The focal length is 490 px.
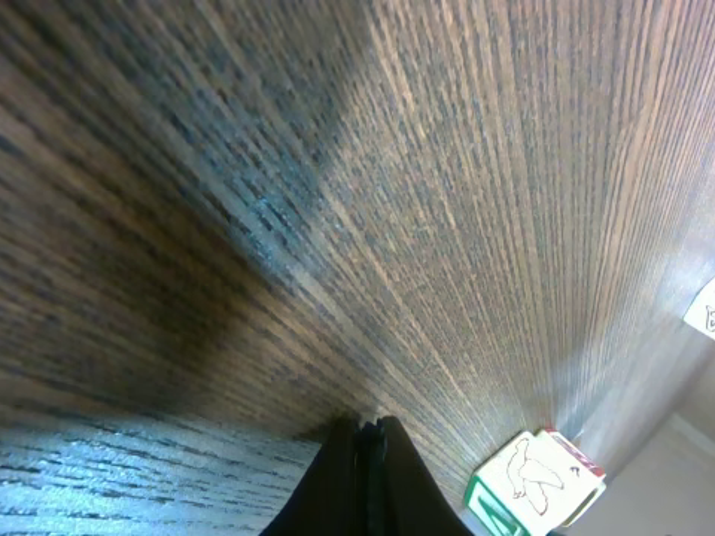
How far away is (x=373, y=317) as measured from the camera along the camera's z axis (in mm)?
81

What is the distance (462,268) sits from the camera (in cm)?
8.9

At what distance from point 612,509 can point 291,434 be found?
105.9cm

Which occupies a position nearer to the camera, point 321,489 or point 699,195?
point 321,489

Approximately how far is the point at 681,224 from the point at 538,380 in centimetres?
7.5

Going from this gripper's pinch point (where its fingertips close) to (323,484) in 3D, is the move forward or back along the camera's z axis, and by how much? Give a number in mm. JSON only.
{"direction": "back", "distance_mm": 29}

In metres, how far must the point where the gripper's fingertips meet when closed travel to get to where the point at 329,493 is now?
0.032

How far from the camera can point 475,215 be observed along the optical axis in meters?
0.082

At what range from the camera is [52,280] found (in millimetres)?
45

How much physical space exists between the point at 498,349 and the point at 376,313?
0.056 metres

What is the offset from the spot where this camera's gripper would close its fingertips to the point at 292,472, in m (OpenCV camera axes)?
(-0.014, 0.006, 0.000)

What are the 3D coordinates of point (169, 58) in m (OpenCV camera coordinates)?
(-0.016, -0.017, 0.040)

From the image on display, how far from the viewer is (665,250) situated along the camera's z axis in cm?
17.3

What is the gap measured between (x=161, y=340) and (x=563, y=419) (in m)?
0.225

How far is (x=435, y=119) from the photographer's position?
0.207ft

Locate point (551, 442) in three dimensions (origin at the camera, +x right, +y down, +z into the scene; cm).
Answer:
(7.5, 6.8, 18.5)

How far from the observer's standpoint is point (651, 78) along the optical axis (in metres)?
0.092

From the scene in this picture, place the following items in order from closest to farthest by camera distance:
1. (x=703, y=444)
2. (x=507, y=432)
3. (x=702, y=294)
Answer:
(x=507, y=432) < (x=702, y=294) < (x=703, y=444)

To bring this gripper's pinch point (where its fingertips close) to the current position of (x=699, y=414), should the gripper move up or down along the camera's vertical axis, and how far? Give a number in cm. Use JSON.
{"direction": "down", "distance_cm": 26.6}

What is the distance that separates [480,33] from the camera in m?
0.059

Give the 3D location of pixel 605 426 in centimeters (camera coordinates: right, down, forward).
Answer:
(18.2, 11.7, 34.9)

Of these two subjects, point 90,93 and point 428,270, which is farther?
point 428,270

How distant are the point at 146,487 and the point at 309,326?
0.108 ft

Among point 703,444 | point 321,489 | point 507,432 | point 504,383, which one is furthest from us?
point 703,444

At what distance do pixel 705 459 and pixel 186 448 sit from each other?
119.3 cm

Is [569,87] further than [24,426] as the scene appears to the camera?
Yes

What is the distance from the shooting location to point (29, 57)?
35 millimetres
